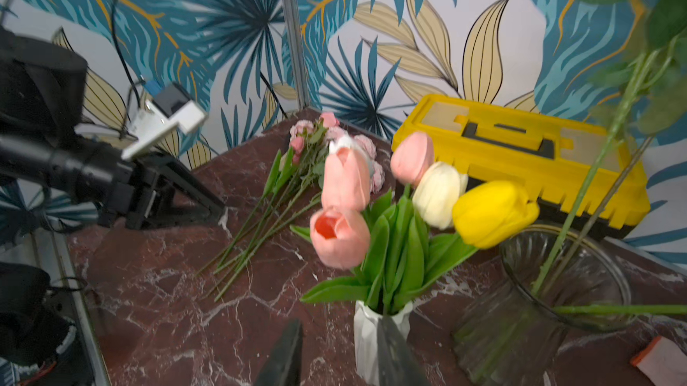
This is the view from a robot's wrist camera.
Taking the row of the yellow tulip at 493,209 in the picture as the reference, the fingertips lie below it.
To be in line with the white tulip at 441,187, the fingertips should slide 7 centimeters right.
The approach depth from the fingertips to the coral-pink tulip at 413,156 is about 13 centimeters.
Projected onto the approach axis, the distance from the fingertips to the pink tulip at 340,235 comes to 5 centimeters.
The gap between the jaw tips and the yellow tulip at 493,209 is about 11 centimeters.
